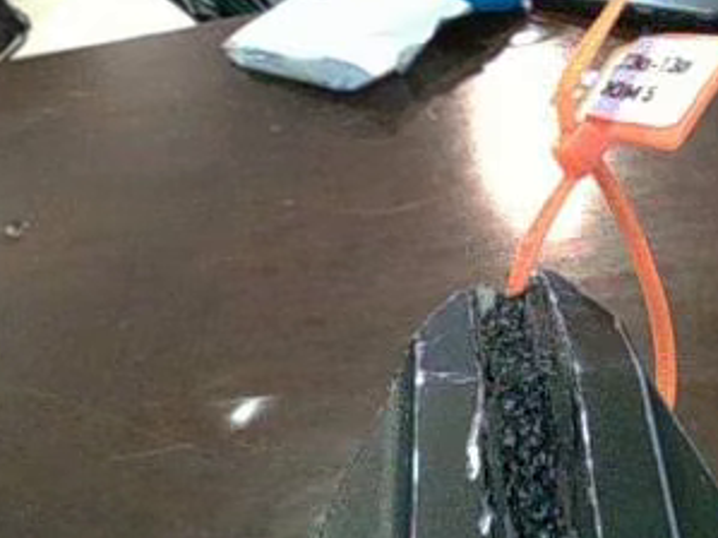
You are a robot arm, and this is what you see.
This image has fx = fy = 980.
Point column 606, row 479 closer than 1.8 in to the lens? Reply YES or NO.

NO

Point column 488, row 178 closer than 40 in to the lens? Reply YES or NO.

YES

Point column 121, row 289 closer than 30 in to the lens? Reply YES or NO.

YES

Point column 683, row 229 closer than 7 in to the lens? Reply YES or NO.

NO

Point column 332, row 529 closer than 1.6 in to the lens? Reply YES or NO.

NO

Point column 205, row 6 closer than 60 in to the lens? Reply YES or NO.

YES

